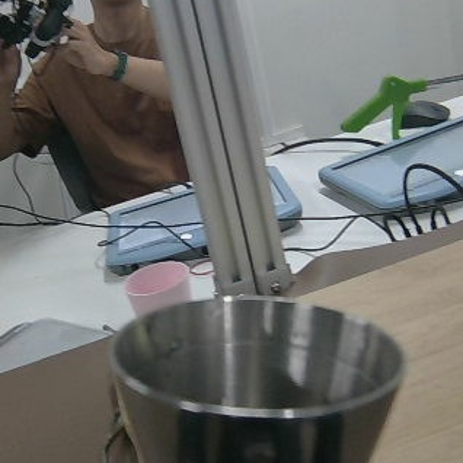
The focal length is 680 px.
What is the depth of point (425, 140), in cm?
111.3
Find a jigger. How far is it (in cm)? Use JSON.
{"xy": [268, 417], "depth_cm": 16.3}
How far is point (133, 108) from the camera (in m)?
1.505
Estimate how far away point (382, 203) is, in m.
0.927
